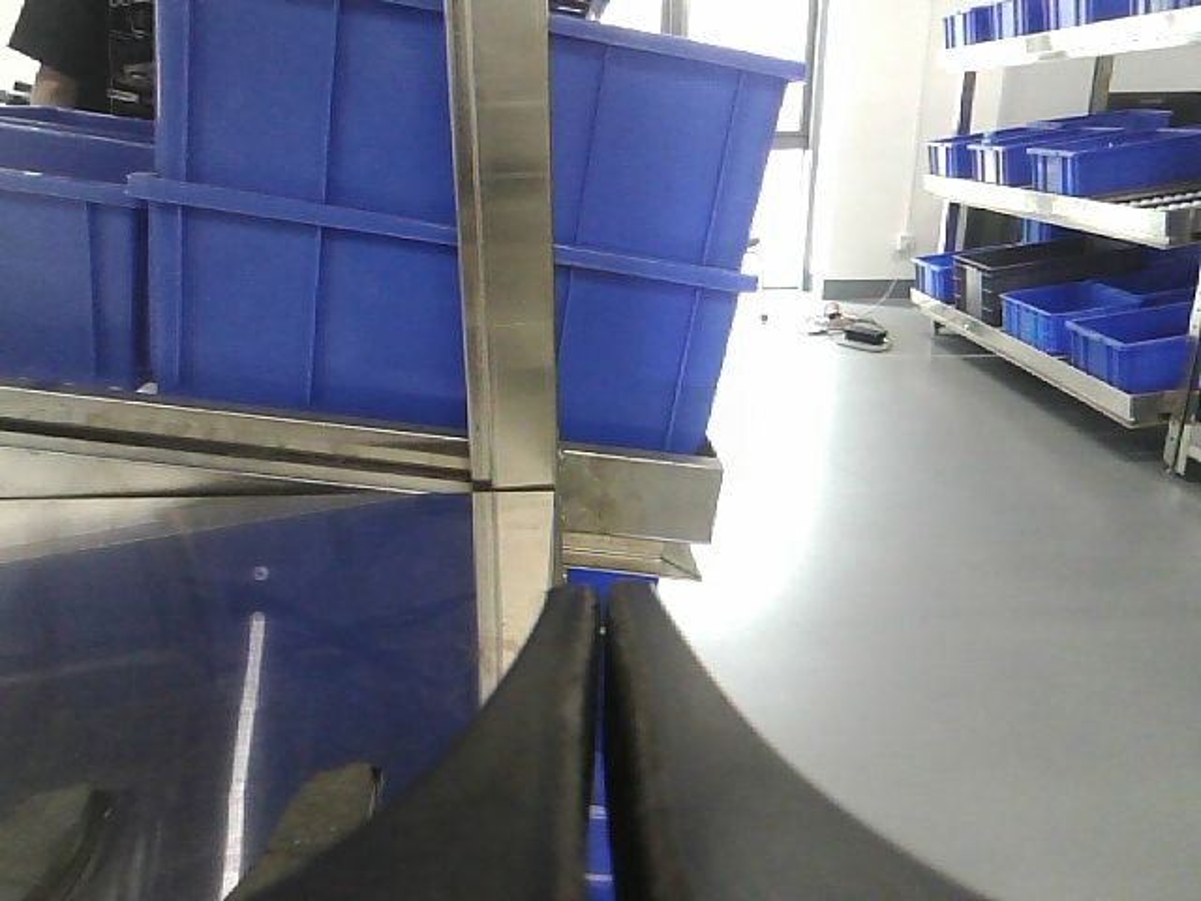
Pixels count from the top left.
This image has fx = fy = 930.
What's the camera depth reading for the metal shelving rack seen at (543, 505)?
Approximately 63.8 cm.
